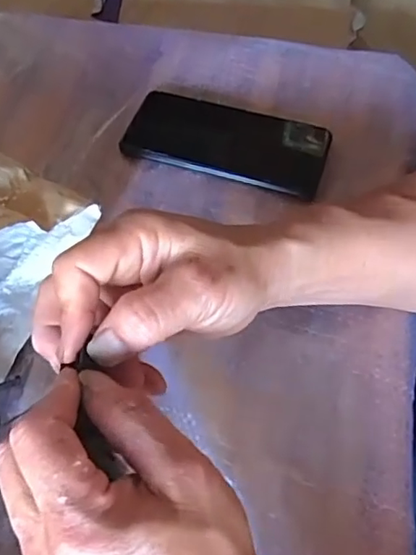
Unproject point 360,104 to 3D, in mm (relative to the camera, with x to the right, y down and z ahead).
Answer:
(131, -152, 485)

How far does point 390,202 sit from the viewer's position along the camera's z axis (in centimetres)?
34.3

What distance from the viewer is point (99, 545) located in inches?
7.52

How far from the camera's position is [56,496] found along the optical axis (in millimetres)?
196

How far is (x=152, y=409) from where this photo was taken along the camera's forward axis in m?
0.228

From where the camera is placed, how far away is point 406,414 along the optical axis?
344mm

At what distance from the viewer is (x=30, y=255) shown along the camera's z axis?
39.0cm

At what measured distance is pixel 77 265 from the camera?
0.826 ft

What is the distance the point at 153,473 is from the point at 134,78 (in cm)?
38.6

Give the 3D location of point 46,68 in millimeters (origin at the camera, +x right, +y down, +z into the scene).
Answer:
(-153, -198, 507)

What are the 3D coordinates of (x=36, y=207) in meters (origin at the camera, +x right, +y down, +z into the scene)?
(-0.113, -0.047, 0.357)

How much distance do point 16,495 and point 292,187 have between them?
0.972 ft

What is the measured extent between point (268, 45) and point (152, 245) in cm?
34.5

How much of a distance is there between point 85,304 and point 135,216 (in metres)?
0.049

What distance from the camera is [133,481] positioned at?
21.5 centimetres

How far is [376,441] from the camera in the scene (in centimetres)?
33.7

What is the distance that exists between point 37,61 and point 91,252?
1.111 feet

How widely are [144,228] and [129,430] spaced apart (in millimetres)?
94
